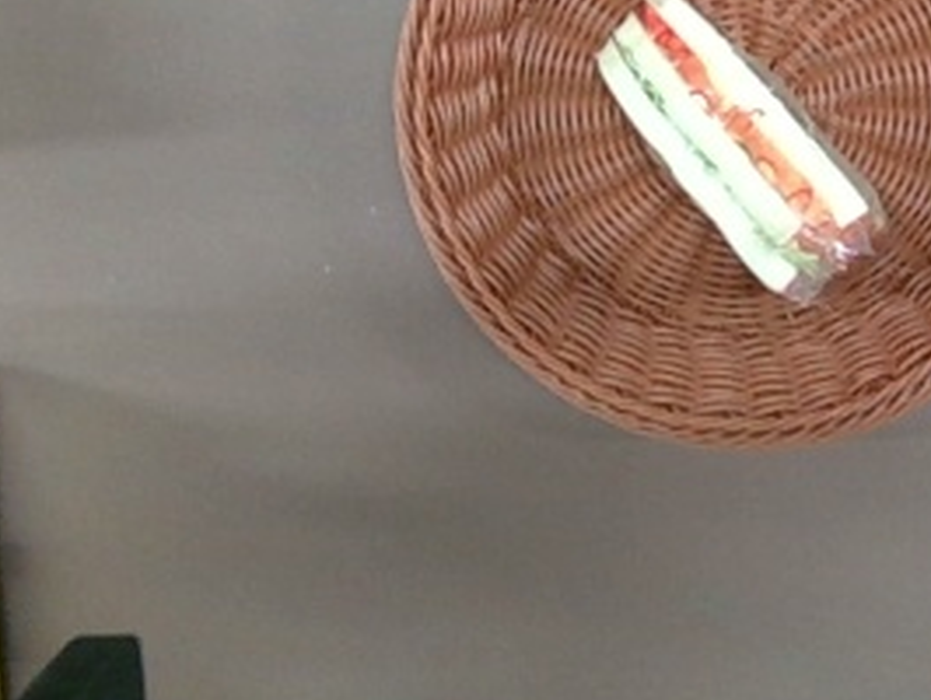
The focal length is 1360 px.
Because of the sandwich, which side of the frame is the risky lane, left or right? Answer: right
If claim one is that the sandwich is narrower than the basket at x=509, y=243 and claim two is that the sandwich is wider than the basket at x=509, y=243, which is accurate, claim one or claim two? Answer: claim one
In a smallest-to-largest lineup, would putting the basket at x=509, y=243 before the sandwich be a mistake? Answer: yes
